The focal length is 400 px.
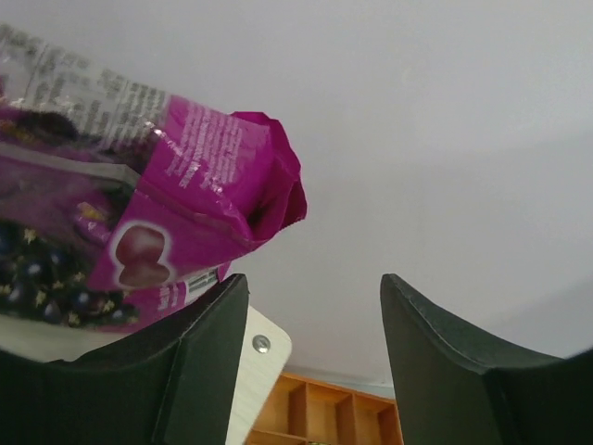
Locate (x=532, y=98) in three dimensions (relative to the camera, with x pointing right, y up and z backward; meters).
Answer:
(0.197, 0.103, -0.319)

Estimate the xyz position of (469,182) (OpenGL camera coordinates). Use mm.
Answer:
(168, 39, -375)

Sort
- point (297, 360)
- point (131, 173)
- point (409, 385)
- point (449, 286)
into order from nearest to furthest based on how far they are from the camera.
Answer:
point (409, 385) → point (131, 173) → point (449, 286) → point (297, 360)

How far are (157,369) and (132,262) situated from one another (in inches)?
3.66

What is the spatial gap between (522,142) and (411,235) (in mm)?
140

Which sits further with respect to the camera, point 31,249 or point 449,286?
point 449,286

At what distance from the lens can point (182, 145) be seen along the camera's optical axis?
13.0 centimetres

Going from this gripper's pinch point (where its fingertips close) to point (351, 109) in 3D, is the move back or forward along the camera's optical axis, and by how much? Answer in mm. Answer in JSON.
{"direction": "forward", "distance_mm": 159}

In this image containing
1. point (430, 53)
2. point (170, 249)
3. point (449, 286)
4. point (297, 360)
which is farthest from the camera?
point (297, 360)

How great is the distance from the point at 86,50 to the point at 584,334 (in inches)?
32.46

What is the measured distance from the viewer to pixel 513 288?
20.73 inches

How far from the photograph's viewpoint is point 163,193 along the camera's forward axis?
13.5cm

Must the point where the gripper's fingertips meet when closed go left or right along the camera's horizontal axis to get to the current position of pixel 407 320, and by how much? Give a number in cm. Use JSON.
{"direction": "right", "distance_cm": 2.2}

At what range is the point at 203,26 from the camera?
0.841 feet

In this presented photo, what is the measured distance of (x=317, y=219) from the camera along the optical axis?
1.276 feet

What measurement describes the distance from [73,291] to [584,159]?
435 millimetres

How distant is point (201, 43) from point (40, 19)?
9.2 cm

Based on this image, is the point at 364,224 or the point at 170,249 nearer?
the point at 170,249

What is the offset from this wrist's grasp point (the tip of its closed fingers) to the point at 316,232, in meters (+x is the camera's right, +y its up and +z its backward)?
(0.013, 0.011, -0.253)

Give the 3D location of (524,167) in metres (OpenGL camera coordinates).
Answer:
(0.220, 0.053, -0.369)

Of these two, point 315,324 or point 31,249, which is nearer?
point 31,249

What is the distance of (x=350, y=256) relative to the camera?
436 mm

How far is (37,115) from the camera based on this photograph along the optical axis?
114 millimetres

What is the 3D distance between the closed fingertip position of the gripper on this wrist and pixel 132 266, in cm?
6.9

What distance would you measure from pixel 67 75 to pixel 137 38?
0.538 ft

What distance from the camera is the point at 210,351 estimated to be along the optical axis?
99mm

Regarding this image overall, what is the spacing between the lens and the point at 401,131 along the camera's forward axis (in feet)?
1.072
